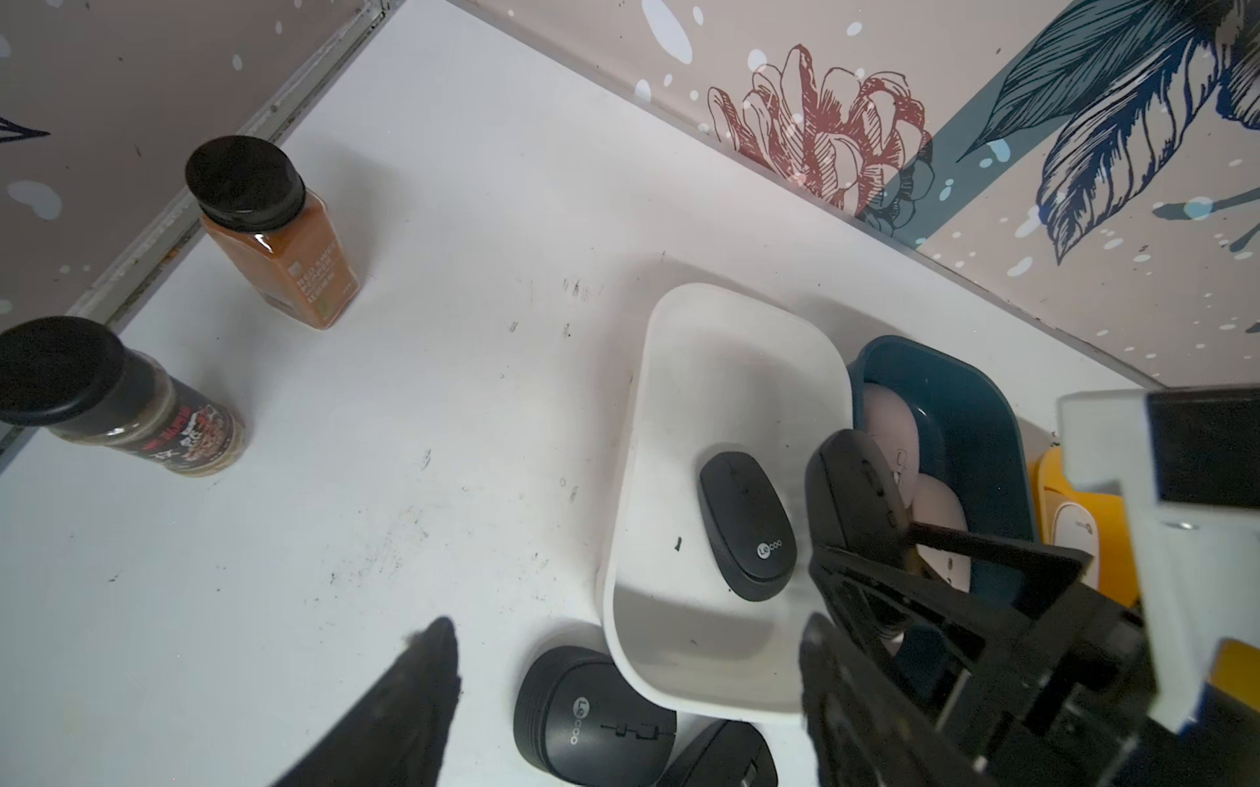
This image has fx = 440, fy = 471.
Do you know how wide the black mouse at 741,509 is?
6 cm, roughly.
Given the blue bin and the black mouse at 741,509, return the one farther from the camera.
The blue bin, by depth.
